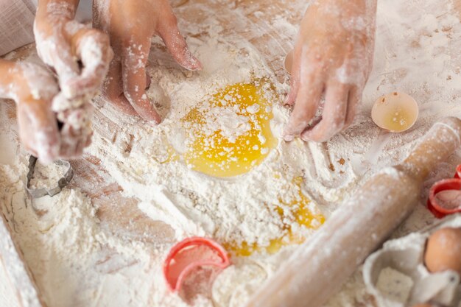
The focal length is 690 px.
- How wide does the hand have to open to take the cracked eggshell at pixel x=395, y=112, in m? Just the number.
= 0.045
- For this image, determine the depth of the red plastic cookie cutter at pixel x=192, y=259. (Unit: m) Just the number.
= 0.579
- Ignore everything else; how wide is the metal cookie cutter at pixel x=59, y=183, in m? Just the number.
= 0.043
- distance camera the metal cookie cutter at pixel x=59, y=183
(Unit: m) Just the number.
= 0.617
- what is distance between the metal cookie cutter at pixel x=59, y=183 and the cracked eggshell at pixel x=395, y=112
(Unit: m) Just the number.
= 0.319
